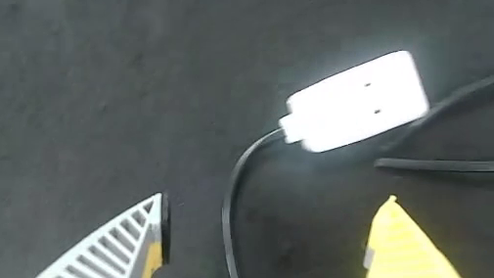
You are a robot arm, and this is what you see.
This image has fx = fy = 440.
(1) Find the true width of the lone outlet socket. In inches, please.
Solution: approximately 1.1 inches
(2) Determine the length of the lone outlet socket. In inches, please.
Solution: approximately 2.3 inches
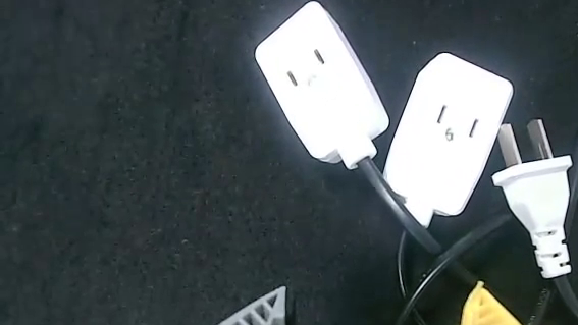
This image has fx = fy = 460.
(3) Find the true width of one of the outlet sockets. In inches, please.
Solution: approximately 1.2 inches
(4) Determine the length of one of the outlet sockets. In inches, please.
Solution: approximately 2.1 inches
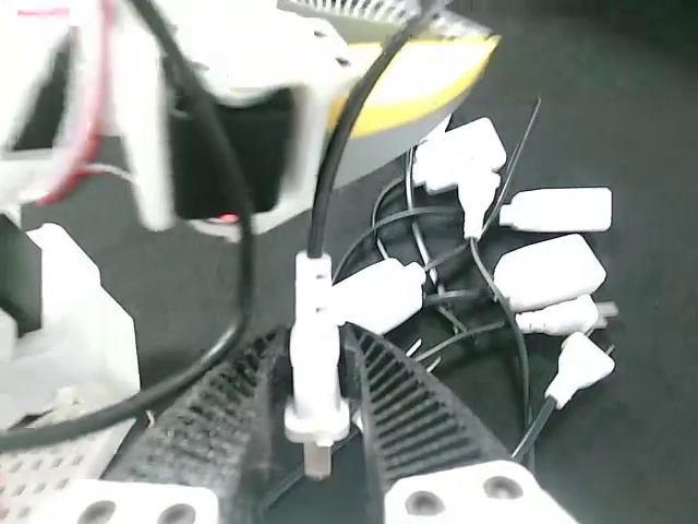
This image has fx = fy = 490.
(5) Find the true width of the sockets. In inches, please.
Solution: approximately 1.4 inches
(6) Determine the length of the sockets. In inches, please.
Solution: approximately 2.1 inches
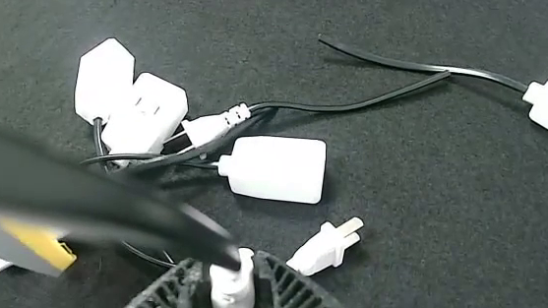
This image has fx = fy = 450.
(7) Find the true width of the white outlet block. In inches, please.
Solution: approximately 1.3 inches
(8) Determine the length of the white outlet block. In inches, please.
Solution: approximately 2.2 inches
